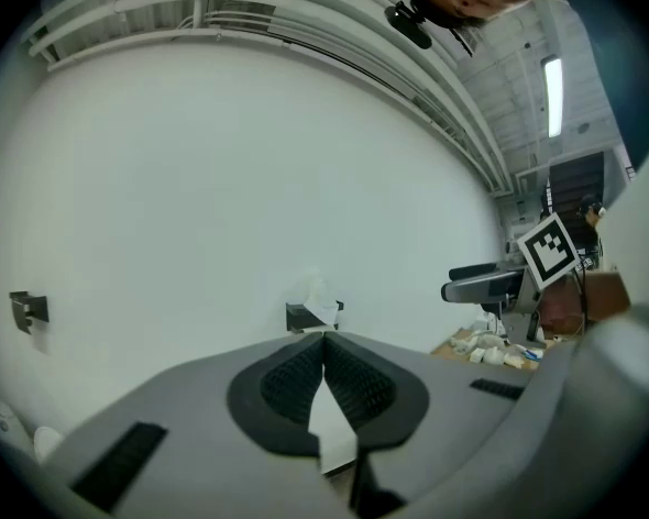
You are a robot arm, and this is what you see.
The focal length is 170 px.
Prompt: Out of the spot at pixel (453, 120) and the spot at pixel (267, 266), which one is the farther away?
Response: My answer is the spot at pixel (453, 120).

Prompt: distance camera the spot at pixel (172, 283)
Report lengths in meters.
Response: About 0.370 m.

Prompt: 0.2 m: is the spot at pixel (198, 146) farther than that from the camera? Answer yes or no.
Response: Yes

Prompt: Camera distance of the spot at pixel (442, 188) in meters?
Response: It's 1.082 m away.

Prompt: From this vantage point, how far off is the spot at pixel (251, 224) in meters?
Response: Estimated at 0.483 m.

Prompt: Looking at this photo, what's the depth of the spot at pixel (330, 136) in meters?
Response: 0.644 m or so.

